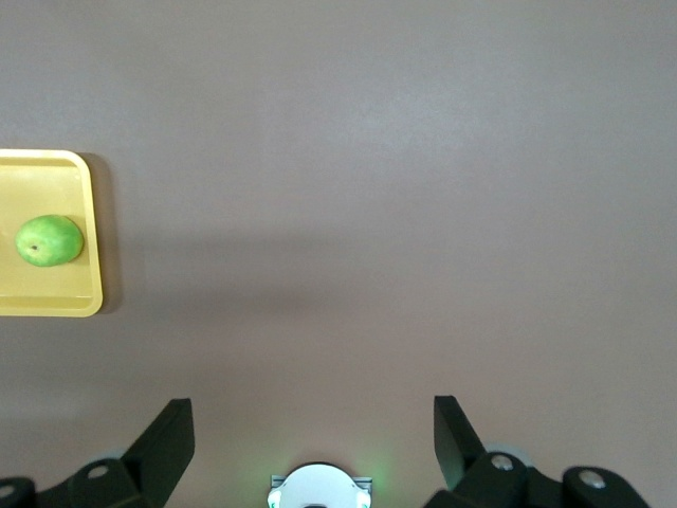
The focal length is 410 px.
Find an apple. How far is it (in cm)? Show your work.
Pixel: (48, 240)
Edges: (45, 215), (53, 266)
Size in pixels = √((53 − 45)² + (266 − 215)²) = 52 px
Physical size ≈ 7.9 cm
Depth = focal length × physical size / size in pixels = 410 × 7.9 / 52 = 62.3 cm
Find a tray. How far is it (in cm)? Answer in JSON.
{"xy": [48, 298], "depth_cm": 68.7}
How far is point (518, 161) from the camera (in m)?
0.63
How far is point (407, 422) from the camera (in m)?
0.73
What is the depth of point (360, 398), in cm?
71.8
